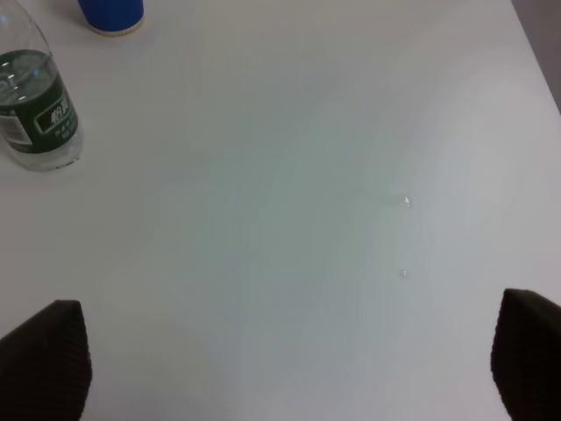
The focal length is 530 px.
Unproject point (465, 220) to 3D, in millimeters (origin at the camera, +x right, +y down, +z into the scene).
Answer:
(148, 5, 422)

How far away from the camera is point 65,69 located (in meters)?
0.510

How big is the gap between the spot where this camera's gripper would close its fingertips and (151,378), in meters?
0.251

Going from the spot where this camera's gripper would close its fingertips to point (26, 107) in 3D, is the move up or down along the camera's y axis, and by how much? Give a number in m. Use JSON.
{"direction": "up", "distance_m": 0.106}

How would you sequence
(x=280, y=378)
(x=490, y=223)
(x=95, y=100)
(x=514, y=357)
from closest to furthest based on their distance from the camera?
(x=514, y=357), (x=280, y=378), (x=490, y=223), (x=95, y=100)

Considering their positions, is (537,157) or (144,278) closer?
(144,278)

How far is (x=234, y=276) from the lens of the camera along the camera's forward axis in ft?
1.270

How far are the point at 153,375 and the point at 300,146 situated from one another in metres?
0.226

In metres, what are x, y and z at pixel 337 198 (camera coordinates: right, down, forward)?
(0.048, -0.012, 0.432)

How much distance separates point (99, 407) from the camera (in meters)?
0.331

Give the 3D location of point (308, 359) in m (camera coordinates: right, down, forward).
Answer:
(0.020, 0.097, 0.353)

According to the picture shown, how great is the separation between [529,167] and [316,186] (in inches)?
7.32

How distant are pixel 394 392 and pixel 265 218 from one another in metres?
0.159

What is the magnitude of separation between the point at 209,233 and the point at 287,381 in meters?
0.128

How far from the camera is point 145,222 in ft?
1.356

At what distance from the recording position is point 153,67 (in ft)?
1.693

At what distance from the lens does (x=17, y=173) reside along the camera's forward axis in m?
0.438

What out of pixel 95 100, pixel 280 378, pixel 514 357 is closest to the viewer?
pixel 514 357

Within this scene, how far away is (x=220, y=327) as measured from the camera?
0.364 metres

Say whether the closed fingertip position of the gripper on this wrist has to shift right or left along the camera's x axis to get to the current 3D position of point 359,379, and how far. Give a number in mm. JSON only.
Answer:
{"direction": "right", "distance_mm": 48}

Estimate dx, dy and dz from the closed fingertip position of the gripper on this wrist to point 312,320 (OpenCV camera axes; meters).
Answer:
(0.019, 0.044, 0.249)

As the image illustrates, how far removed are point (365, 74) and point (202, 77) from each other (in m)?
0.159

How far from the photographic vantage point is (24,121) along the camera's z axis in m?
0.388

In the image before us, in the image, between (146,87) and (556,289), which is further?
(146,87)

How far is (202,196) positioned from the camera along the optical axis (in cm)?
42.9

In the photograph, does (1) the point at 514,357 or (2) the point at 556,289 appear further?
(2) the point at 556,289

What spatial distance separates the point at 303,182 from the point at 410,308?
0.134 meters
